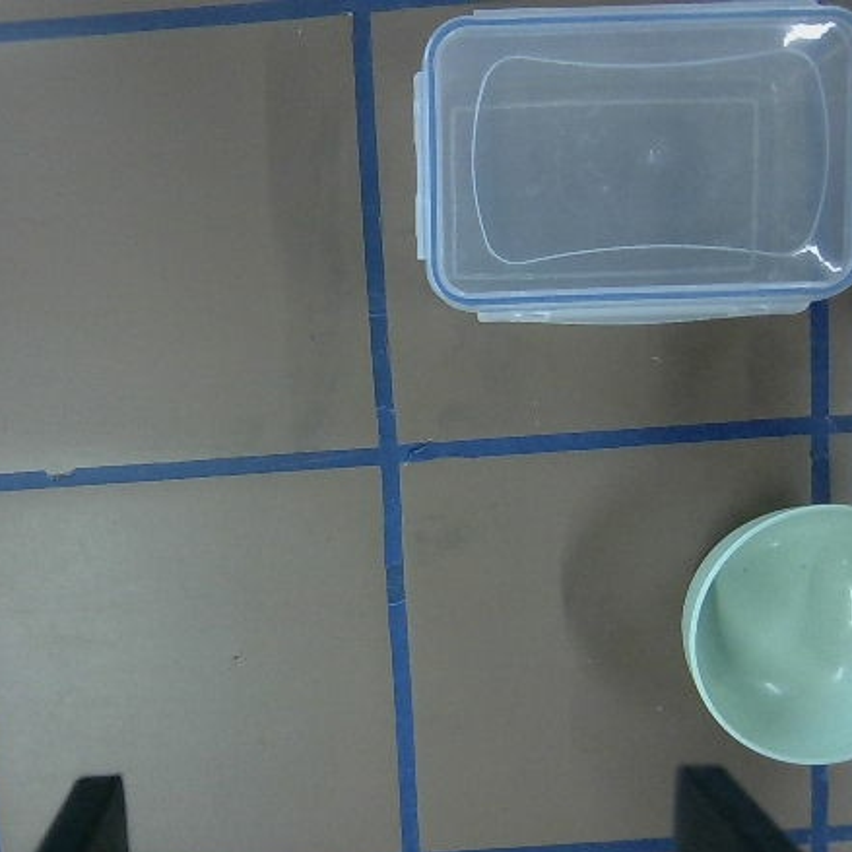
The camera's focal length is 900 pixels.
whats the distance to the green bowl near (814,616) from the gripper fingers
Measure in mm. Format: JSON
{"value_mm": 432}
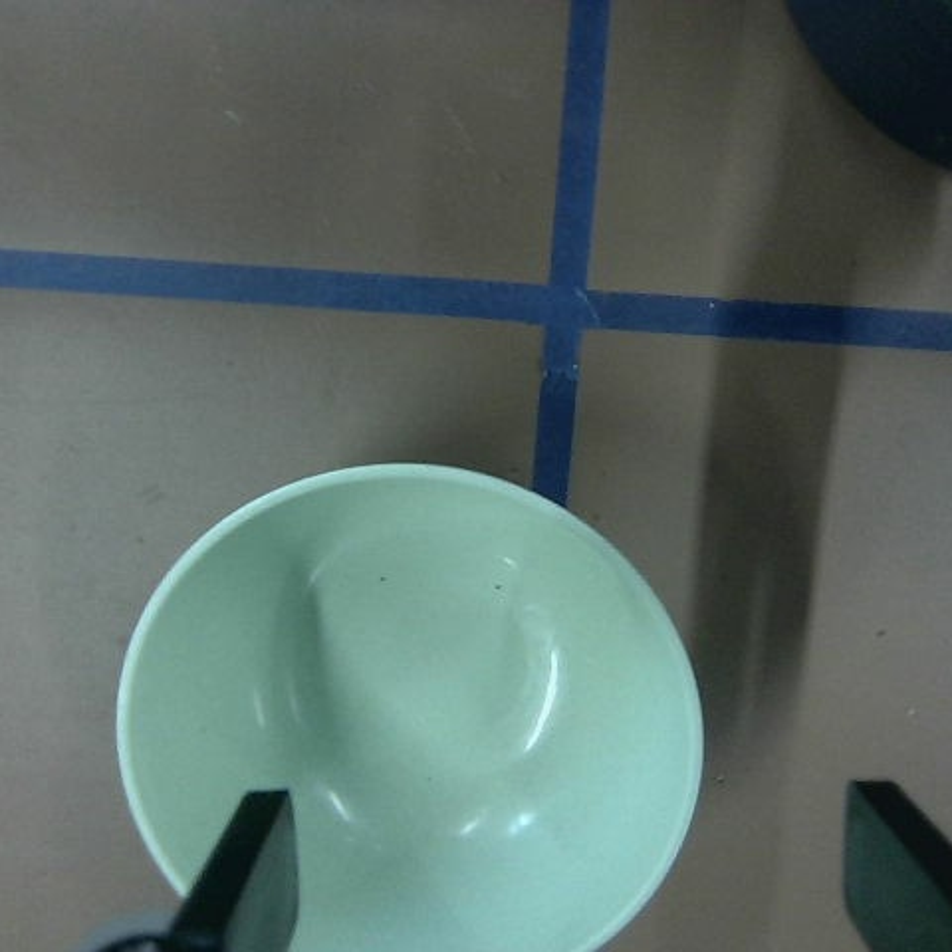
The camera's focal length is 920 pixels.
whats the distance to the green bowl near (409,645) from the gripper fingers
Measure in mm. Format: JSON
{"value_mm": 110}
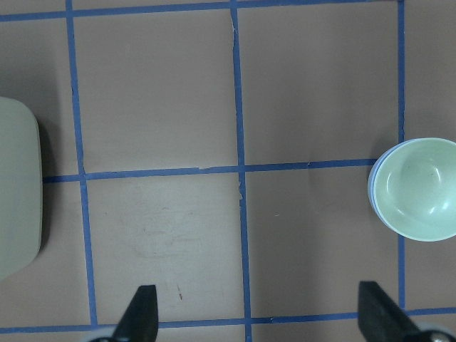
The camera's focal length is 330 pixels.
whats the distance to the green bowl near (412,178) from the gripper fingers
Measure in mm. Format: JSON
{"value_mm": 419}
